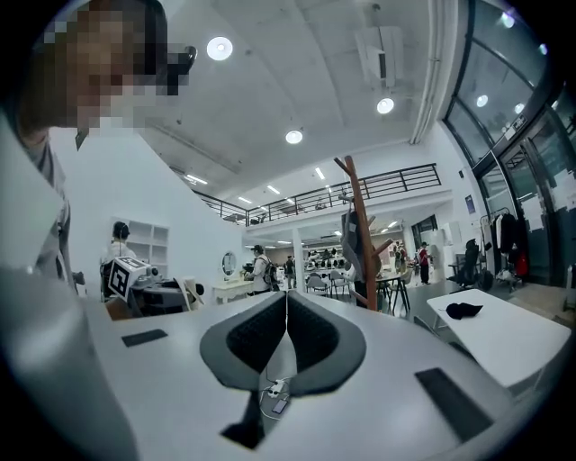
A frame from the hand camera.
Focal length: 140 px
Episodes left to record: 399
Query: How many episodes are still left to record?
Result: 399 episodes
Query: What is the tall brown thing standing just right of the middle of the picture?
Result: A wooden coat stand
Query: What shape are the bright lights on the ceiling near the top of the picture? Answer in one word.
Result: Round
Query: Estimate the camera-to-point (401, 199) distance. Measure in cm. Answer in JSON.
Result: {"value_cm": 340}
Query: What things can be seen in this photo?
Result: There are white tables, a dark gripper, a wooden coat stand, chairs, shelves, a railing, ceiling lights, hanging clothes and several people.
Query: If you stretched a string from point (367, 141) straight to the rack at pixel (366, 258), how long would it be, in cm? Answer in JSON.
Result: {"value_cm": 584}
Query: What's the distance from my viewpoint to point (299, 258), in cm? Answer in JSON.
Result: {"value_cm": 484}
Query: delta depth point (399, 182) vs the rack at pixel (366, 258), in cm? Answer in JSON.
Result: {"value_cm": 327}
